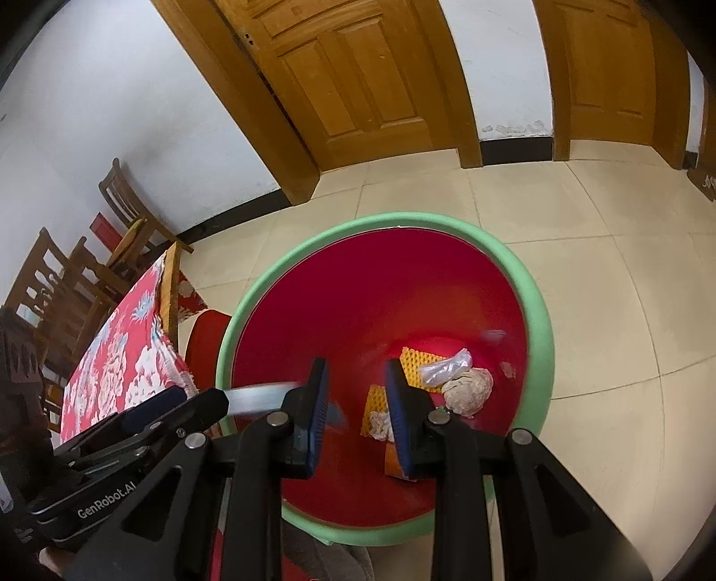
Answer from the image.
Prompt: Can you tell how far the point at 345,218 is from the camera? Reply in plain English.
Response: Approximately 116.6 centimeters.

Prompt: Distance between the point at 152,238 and the point at 204,159 please
Reply in plain English.
Response: It comes to 95.9 centimeters.

Prompt: At what distance from the camera does the point at 226,127 appear? Reply in plain English.
Response: Estimated at 102.6 centimeters.

Prompt: What distance separates the point at 241,291 from the camera? Reply in plain English.
Response: 119.3 centimeters or so.

Prompt: Camera-to-point at 204,159 range? Reply in plain English.
Response: 119.5 centimeters.

